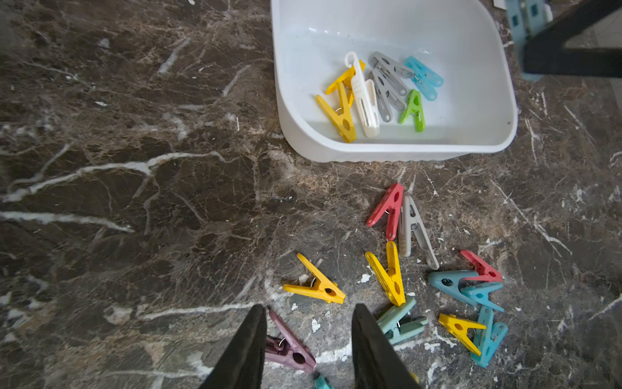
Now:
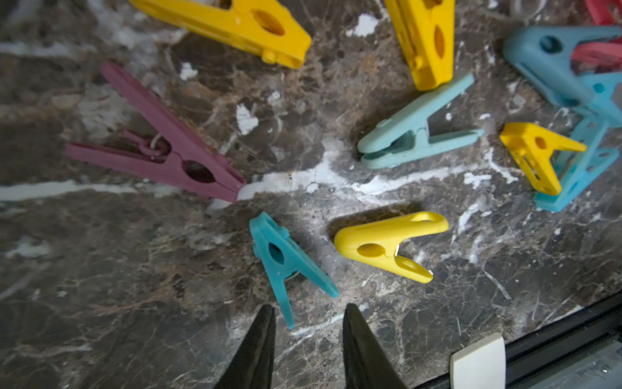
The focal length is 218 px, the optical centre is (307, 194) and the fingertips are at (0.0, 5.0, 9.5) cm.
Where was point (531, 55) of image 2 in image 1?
[440, 285]
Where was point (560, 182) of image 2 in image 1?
[478, 348]
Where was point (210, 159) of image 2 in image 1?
[303, 350]
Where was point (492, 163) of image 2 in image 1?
[438, 336]
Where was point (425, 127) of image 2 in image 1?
[397, 326]
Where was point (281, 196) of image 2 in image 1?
[329, 365]
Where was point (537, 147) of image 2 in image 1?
[457, 329]
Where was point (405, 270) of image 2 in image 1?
out of view
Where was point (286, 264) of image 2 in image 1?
out of view
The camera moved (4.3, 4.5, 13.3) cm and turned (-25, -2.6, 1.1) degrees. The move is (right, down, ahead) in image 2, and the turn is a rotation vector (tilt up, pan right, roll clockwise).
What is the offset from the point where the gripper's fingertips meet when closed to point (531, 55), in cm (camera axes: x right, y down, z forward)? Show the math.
Same point in image 1: (440, 285)
Lens distortion: small, but non-square pixels can throw off triangulation
Depth ≈ 10.2 cm
Right of the camera ≈ 10.5 cm
Down from the camera ≈ -6.1 cm
From the fingertips = (right, down, depth) − fingertips = (10.5, -6.1, 10.2) − (0.0, 5.0, 9.5) = (10.5, -11.1, 0.7) cm
Between the fingers? no
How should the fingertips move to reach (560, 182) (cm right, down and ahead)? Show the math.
Same point in image 1: (478, 348)
Lens distortion: small
Without the rotation = (478, 348) rotated by (25, 2.6, -1.1) degrees = (465, 233)
Disparity in x = 465 − 560 = -95 px
Pixels from centre = 465 − 307 = 158 px
Depth = (focal length × move right − pixels from centre × move ahead) / disparity = (218 × 4.3 − 158 × 13.3) / (-95) = (937.4 − 2101.4) / (-95) = -1164 / (-95) = 12.3 cm
Right of the camera = (x − centre x) × depth / focal length = (560 − 307) × 12.3 / 218 = 14.3 cm
Down from the camera = (y − centre y) × depth / focal length = (182 − 194) × 12.3 / 218 = -0.7 cm
From the fingertips = (right, down, depth) − fingertips = (14.3, -0.7, 12.3) − (0.0, 5.0, 9.5) = (14.3, -5.7, 2.8) cm
Between the fingers? no
